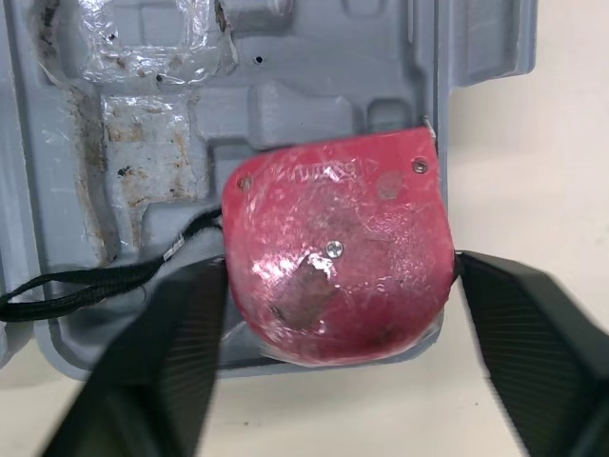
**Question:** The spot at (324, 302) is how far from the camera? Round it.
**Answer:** The spot at (324, 302) sits about 9 cm away.

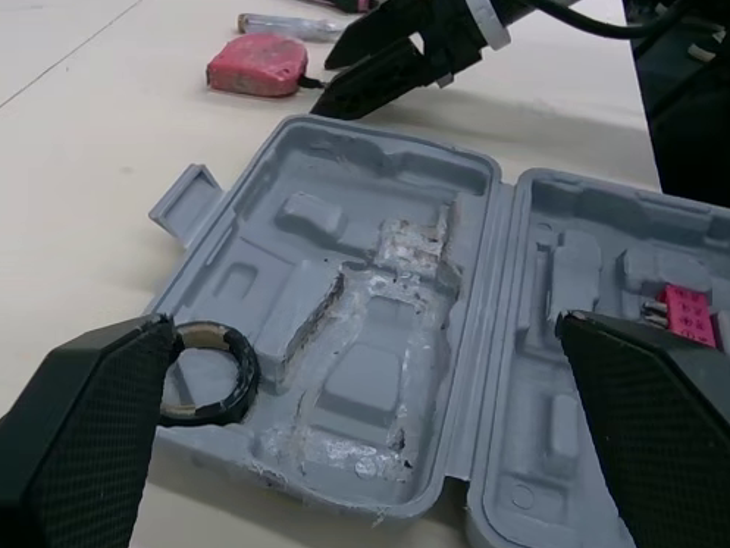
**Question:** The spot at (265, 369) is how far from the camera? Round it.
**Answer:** The spot at (265, 369) sits about 20 cm away.

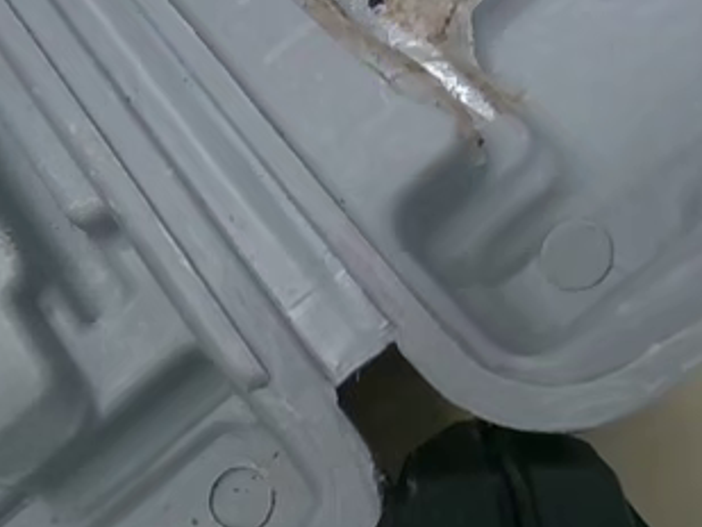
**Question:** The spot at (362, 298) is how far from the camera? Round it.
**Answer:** The spot at (362, 298) sits about 9 cm away.

